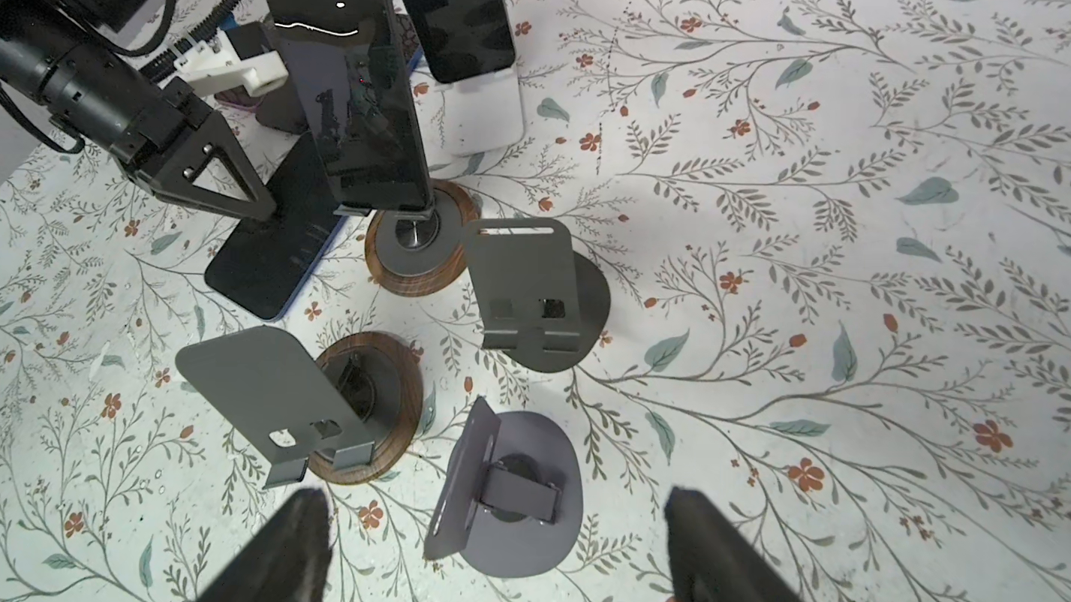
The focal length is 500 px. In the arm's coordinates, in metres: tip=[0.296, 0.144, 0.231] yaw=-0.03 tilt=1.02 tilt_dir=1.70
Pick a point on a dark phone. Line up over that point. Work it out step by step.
Dark phone: pixel (352, 81)
Going straight down, the gripper lands at: (597, 534)
Offset right in the image ≈ -0.101 m
Offset up in the image ≈ 0.207 m
Image right, in the arm's axes = (cos(yaw), sin(yaw)) = (cos(-0.03), sin(-0.03)) = (1.000, -0.030)
Image up, in the arm's axes = (-sin(yaw), cos(yaw)) = (0.030, 1.000)
Move = offset right * image right + offset up * image up = -0.101 * (1.000, -0.030) + 0.207 * (0.030, 1.000) = (-0.095, 0.210) m
Goal = tip + move = (0.296, 0.144) + (-0.095, 0.210) = (0.201, 0.354) m
Distance to move = sqrt((-0.095)^2 + 0.210^2) = 0.230 m
Already lined up (within 0.02 m)? 0.230 >= 0.02, so no
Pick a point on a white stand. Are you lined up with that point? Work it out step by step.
White stand: pixel (485, 113)
Going straight down, the gripper lands at: (597, 534)
Offset right in the image ≈ -0.060 m
Offset up in the image ≈ 0.289 m
Image right, in the arm's axes = (cos(yaw), sin(yaw)) = (cos(-0.03), sin(-0.03)) = (1.000, -0.030)
Image up, in the arm's axes = (-sin(yaw), cos(yaw)) = (0.030, 1.000)
Move = offset right * image right + offset up * image up = -0.060 * (1.000, -0.030) + 0.289 * (0.030, 1.000) = (-0.051, 0.291) m
Goal = tip + move = (0.296, 0.144) + (-0.051, 0.291) = (0.245, 0.435) m
Distance to move = sqrt((-0.051)^2 + 0.291^2) = 0.295 m
Lined up (within 0.02 m)? 0.295 >= 0.02, so no
